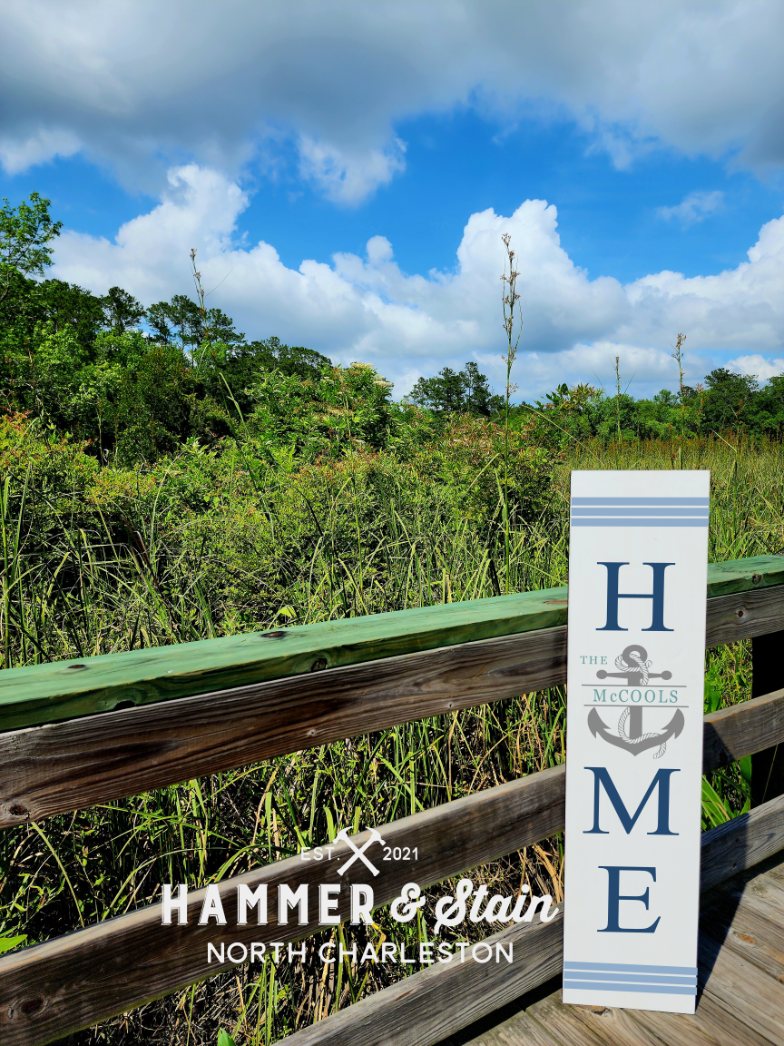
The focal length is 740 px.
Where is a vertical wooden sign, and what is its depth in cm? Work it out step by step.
Location: (634, 738)
Endpoints: (631, 1006), (639, 475)
Size in pixels = √((639 - 631)² + (1006 - 475)²) = 531 px
Actual size ≈ 120.0 cm
Depth = focal length · actual size / size in pixels = 740 · 120.0 / 531 = 167.2 cm
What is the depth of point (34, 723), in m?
1.144
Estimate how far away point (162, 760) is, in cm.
125.7
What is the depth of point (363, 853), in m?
1.476
